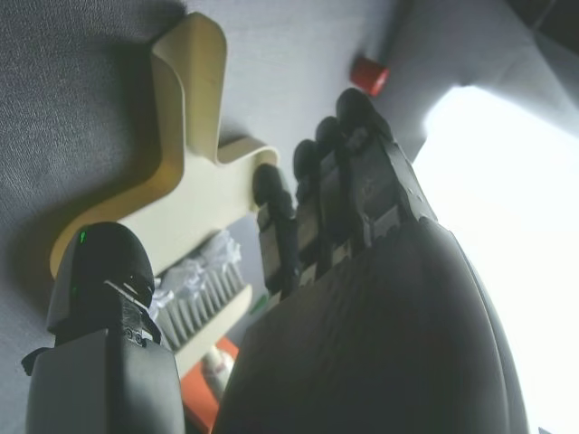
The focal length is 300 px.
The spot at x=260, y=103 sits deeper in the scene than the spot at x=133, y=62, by 9.4 cm.
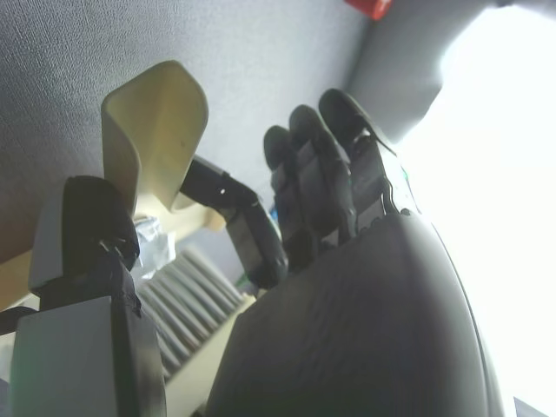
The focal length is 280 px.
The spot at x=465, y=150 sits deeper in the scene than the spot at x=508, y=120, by 5.2 cm.
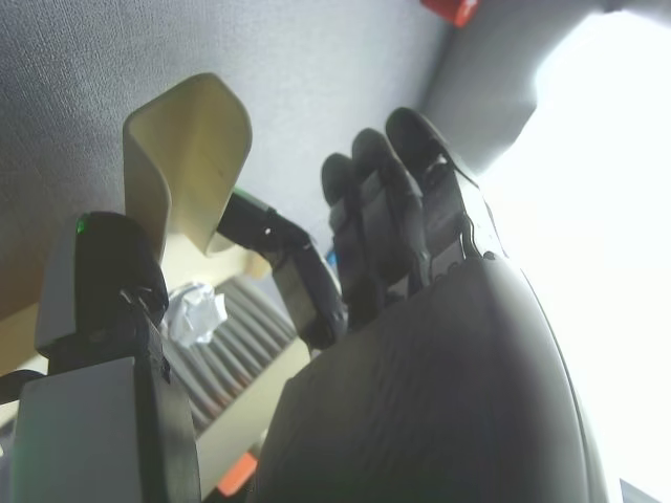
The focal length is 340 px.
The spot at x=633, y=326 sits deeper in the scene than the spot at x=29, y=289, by 28.5 cm.
